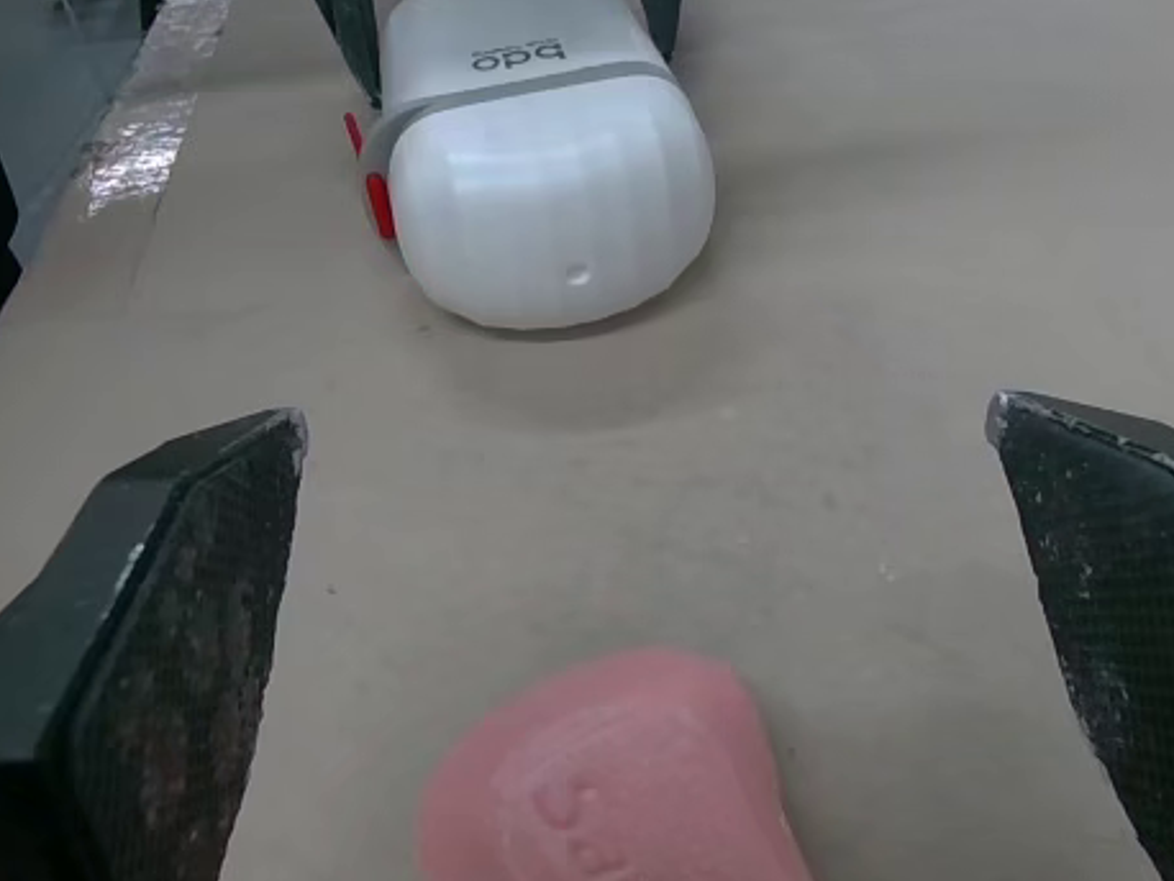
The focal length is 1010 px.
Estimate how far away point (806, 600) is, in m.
0.159
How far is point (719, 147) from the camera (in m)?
0.248
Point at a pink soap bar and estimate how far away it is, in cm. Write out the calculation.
Position in the image: (603, 818)
Edges: (424, 801), (780, 801)
Size in pixels = 780 - 424 = 356 px
Actual size ≈ 4.5 cm
Depth = focal length · actual size / size in pixels = 1010 · 4.5 / 356 = 12.8 cm
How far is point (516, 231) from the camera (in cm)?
18.9
